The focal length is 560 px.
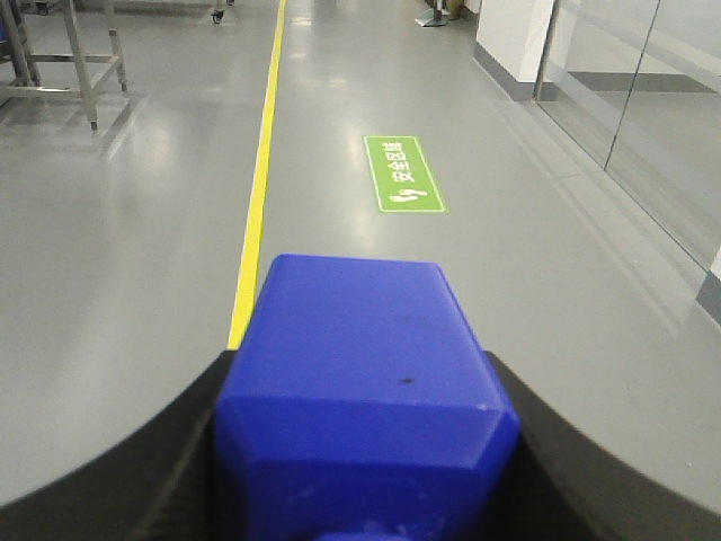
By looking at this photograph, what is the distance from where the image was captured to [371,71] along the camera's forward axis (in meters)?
3.691

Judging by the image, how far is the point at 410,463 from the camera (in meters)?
0.083

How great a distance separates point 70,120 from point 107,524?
3094mm

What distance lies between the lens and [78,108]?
113.20 inches

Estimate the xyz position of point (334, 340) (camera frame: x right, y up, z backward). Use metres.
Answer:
(-0.005, -0.017, -0.106)

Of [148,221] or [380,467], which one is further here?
[148,221]

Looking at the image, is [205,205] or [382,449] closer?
[382,449]

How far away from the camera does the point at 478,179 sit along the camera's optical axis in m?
2.452

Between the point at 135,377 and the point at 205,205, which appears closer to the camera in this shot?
the point at 135,377

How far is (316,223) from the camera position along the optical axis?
6.816ft

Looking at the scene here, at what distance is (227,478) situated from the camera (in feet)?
0.282

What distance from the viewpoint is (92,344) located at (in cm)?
150.1

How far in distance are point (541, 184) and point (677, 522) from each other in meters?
2.525

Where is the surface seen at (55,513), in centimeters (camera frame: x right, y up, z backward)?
(-3.4, -2.9, -6.3)

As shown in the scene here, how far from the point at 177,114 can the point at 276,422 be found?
3038 millimetres

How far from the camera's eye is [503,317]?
5.548 ft

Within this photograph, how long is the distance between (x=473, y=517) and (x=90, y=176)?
2491mm
